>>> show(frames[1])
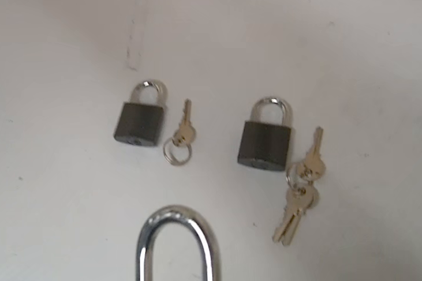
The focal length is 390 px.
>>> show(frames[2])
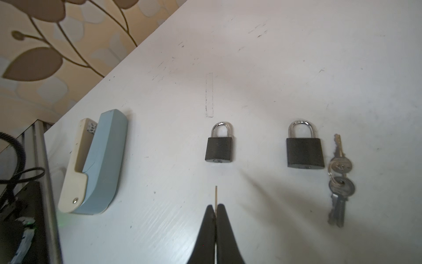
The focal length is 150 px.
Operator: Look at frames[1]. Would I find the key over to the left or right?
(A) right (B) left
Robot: (A) right
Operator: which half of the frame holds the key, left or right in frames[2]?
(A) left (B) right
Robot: (B) right
